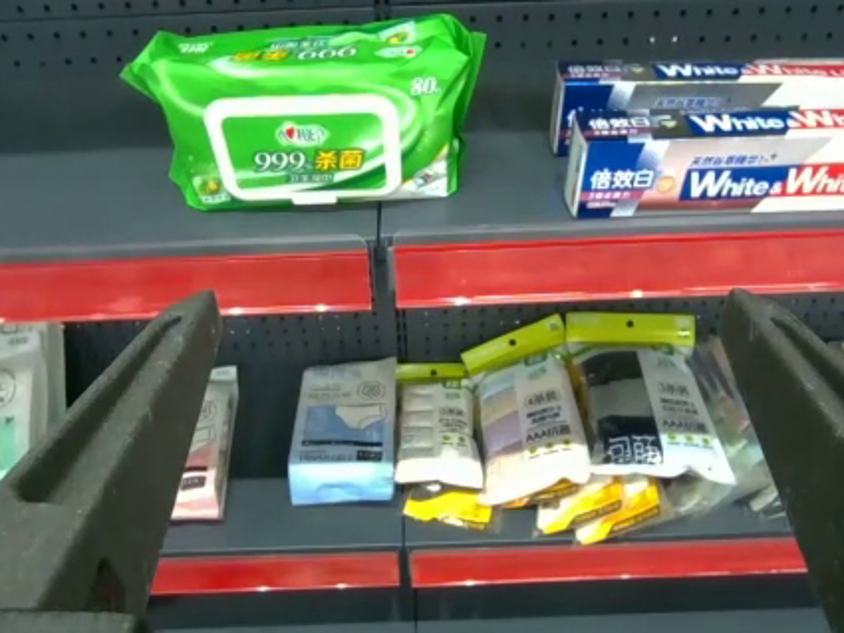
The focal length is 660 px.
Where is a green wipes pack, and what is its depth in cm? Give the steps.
Location: (314, 114)
Endpoints: (168, 122), (467, 104)
Size in pixels = √((467 − 168)² + (122 − 104)²) = 300 px
Physical size ≈ 18.4 cm
Distance from the camera = focal length × physical size / size in pixels = 660 × 18.4 / 300 = 40.5 cm
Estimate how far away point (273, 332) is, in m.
0.87
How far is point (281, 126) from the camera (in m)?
0.39
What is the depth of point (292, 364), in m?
0.90
